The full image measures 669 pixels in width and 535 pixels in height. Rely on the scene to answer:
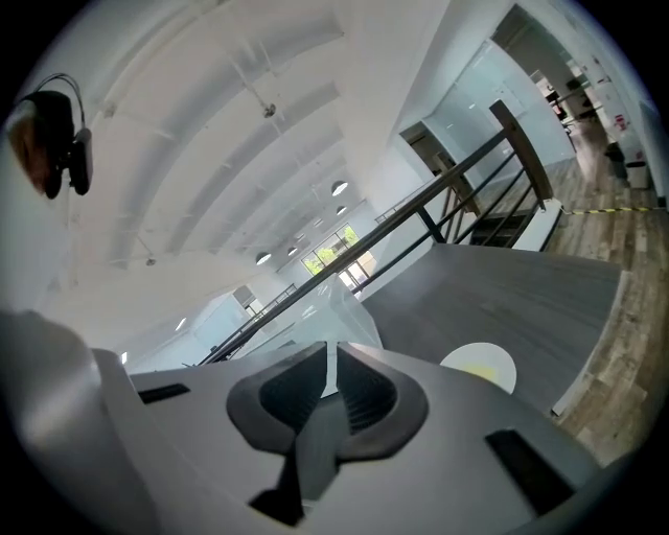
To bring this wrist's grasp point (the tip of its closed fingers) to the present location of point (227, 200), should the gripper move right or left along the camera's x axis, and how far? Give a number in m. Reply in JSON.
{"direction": "left", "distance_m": 2.638}

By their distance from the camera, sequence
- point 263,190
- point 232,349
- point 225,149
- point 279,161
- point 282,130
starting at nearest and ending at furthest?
point 232,349 < point 225,149 < point 282,130 < point 279,161 < point 263,190

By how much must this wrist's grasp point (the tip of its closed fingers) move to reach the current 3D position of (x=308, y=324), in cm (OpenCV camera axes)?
(-4.2, 6.6, 21.1)

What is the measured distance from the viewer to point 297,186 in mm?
4867

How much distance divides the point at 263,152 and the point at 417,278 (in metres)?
3.93

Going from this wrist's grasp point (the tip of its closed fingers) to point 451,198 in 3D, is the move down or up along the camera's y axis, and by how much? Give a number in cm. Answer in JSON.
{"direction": "up", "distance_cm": 127.9}

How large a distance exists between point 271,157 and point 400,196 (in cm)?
385.9

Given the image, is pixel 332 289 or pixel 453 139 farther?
pixel 453 139

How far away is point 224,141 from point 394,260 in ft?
11.21

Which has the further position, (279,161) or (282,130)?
(279,161)

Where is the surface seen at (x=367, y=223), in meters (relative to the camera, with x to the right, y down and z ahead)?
(1.585, -2.020, 6.991)

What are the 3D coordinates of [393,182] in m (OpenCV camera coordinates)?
(1.830, -2.559, 4.265)

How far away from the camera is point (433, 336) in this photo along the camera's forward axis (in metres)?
0.36

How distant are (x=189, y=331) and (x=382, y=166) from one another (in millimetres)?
8698

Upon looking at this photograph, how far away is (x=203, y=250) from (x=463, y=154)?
308.25 inches

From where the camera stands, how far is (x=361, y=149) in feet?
12.95

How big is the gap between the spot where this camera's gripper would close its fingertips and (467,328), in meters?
0.40

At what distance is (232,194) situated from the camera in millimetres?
3371

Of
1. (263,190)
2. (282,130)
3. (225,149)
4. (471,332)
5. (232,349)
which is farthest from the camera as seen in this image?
(263,190)

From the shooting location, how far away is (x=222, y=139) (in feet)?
6.55

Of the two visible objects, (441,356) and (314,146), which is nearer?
(441,356)

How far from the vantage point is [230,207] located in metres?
3.69

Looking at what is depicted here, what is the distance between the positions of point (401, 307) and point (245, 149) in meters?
3.94

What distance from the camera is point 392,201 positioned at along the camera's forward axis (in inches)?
203.29

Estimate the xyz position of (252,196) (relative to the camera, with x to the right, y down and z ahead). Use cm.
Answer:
(-222.9, -196.2, 393.4)

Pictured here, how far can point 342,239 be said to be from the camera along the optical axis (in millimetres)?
6980

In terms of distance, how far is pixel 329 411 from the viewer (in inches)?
13.93
